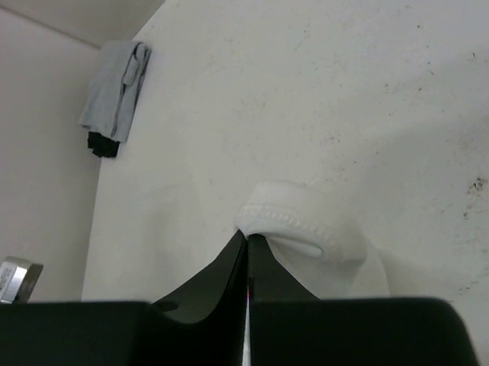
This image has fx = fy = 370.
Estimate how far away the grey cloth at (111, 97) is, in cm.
68.3
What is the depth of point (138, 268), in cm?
52.9
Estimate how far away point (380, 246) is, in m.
0.242
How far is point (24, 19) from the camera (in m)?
0.776
